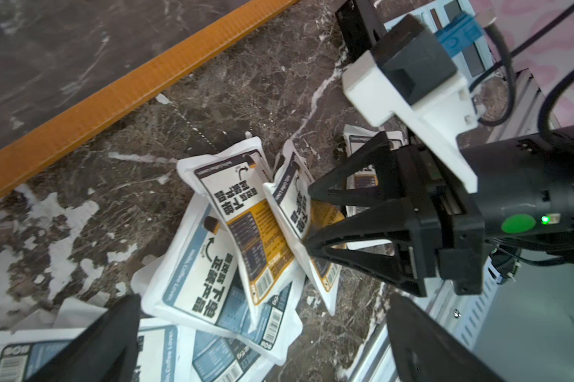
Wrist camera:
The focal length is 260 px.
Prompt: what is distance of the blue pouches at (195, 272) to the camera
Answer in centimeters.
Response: 16.2 cm

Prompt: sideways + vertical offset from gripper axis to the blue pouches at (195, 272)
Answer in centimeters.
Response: left 4.3 cm, down 4.2 cm

